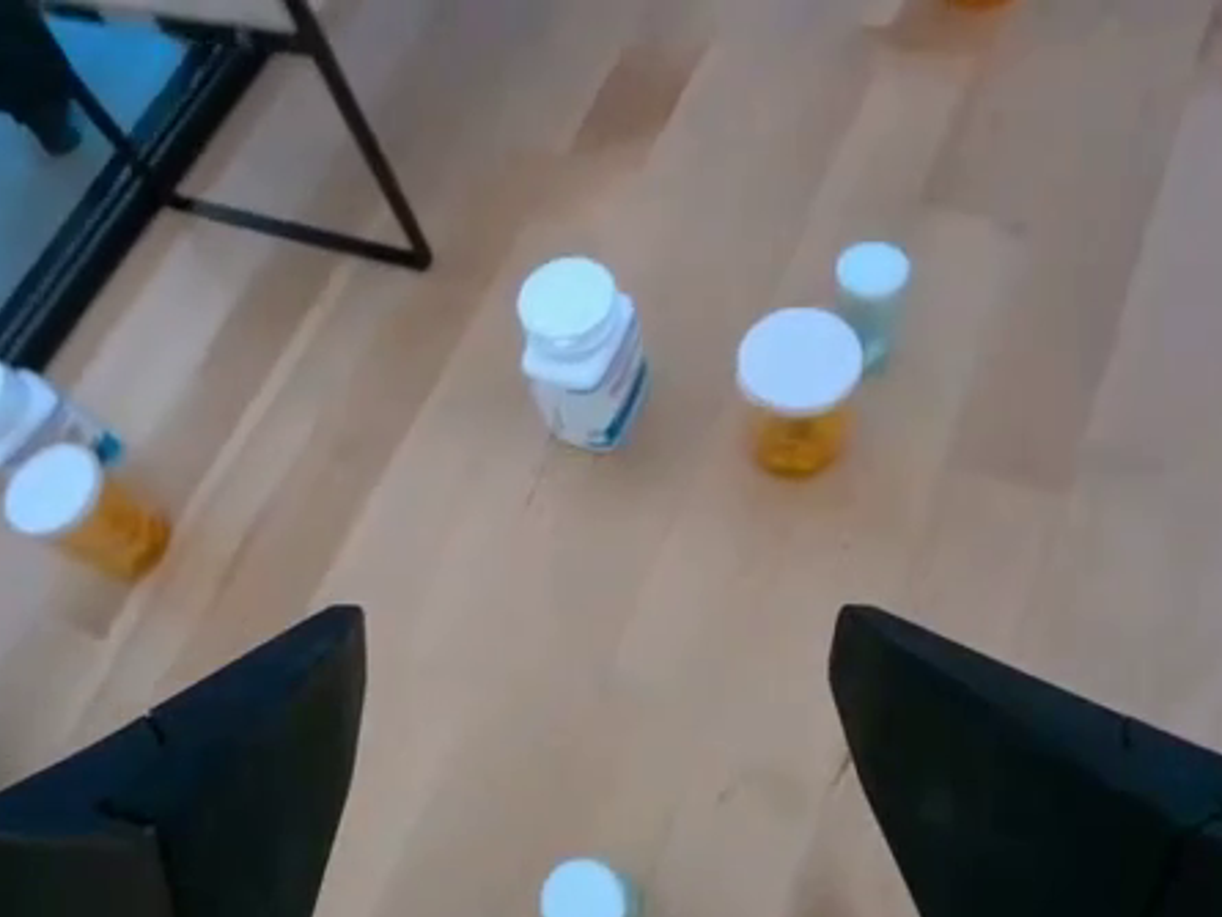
**Question:** With zero at the image's left edge, would a horizontal ruler reading at the white bottle at <575, 311> exceed one at the smaller white-capped bottle at <874, 270>?
**Answer:** no

**Question:** Suppose the smaller white-capped bottle at <874, 270> stays put and the white bottle at <575, 311> gets nudged toward it. Seen from the camera, does the white bottle at <575, 311> slide left or right?
**Answer:** right

**Question:** If the white cap at <800, 355> must leave the photo by the nearest side, which way does it travel, right or left?
**Answer:** right

